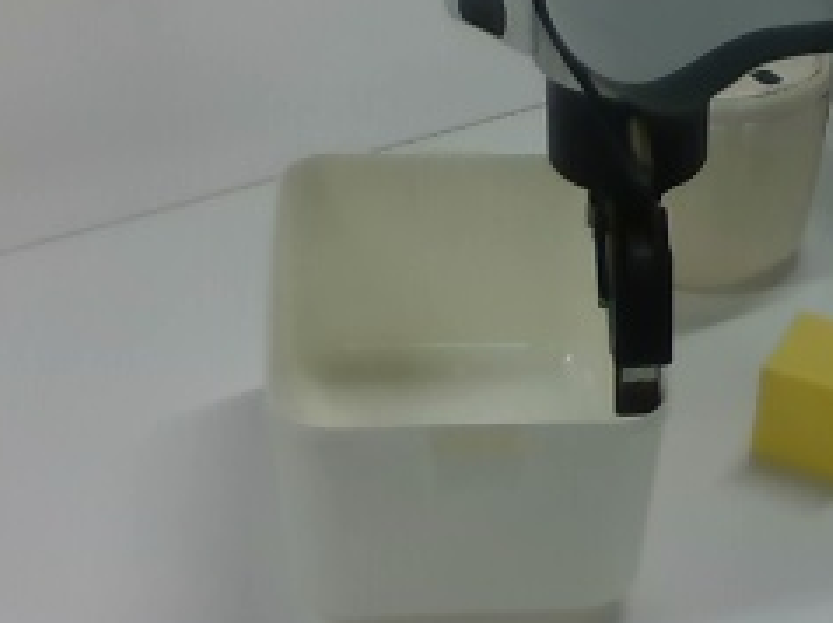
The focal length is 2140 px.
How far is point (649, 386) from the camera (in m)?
0.994
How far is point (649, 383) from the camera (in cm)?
99.2
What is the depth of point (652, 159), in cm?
94.9
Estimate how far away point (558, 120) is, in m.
0.954
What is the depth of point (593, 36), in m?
0.776
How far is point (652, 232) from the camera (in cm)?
96.6
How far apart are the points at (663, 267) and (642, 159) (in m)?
0.049
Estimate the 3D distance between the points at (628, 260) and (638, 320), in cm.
2.9
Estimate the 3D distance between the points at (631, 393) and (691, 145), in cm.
12.3
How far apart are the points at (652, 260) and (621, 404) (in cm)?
9.5
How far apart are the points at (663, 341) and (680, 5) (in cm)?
24.2
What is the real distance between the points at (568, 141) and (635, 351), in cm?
9.9
